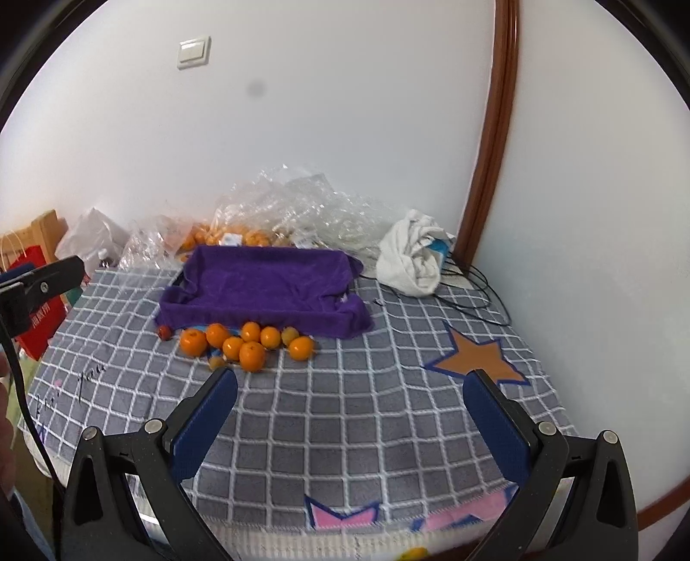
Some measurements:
[request] Say how far the spot at (389, 84) is from the spot at (233, 209). Report lengths in m. Round it. Number only.
[reply] 0.50
[request] Depth-wise, which is further back, the spot at (399, 452) or the spot at (213, 165)?
[reply] spot at (213, 165)
[request] Estimate the camera's range to the spot at (254, 218). Report lengths in m. Round it. Number only.
[reply] 0.61
[request] how far the spot at (474, 188) from the spot at (254, 218)
Report lengths in m. Round it. Number only.
[reply] 0.60
[request] Can you see whether the spot at (389, 84) or the spot at (474, 188) is farther from the camera?
[reply] spot at (474, 188)
